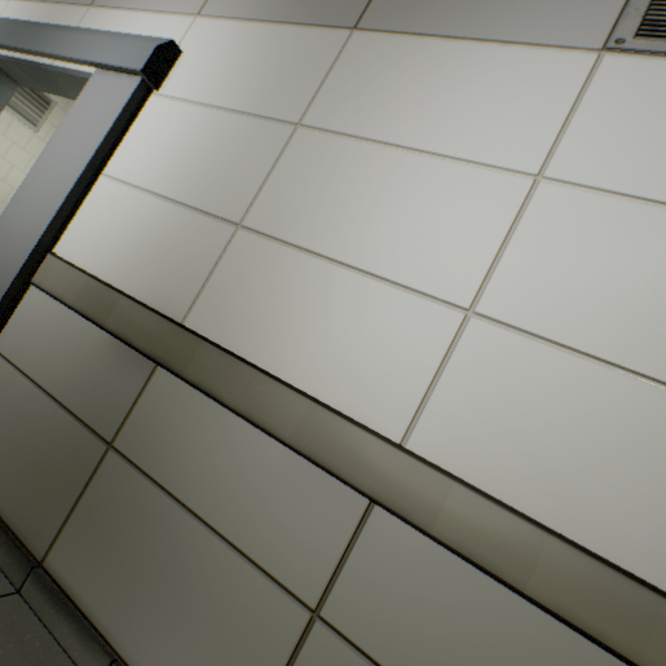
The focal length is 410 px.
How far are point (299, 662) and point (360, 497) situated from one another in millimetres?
481

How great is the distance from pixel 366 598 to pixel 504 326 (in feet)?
2.87

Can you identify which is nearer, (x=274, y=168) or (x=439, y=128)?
(x=439, y=128)

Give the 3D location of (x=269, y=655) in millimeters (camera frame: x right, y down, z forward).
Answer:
(-182, 936, 1151)

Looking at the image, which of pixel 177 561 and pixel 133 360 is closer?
pixel 177 561

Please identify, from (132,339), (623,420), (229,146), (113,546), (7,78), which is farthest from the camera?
(7,78)

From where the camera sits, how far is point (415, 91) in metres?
1.64

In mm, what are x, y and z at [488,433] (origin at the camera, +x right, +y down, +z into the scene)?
(441, 289, 1141)

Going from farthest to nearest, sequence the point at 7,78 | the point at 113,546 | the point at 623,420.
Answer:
1. the point at 7,78
2. the point at 113,546
3. the point at 623,420

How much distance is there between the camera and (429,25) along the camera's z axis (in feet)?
5.65

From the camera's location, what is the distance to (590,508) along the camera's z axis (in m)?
1.00

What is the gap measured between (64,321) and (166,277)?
22.3 inches

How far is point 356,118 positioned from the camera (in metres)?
1.70

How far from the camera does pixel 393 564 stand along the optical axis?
1.12 meters

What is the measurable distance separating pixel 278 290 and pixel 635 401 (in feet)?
3.83

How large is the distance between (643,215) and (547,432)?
2.27ft

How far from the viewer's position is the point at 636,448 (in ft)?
3.30

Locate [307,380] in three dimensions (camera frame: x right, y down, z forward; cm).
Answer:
(-8, 17, 140)

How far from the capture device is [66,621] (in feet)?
4.59

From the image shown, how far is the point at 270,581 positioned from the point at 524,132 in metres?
1.66

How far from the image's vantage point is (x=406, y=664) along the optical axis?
3.36ft

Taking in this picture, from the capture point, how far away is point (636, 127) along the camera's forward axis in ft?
4.20

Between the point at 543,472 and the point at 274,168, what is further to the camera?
the point at 274,168
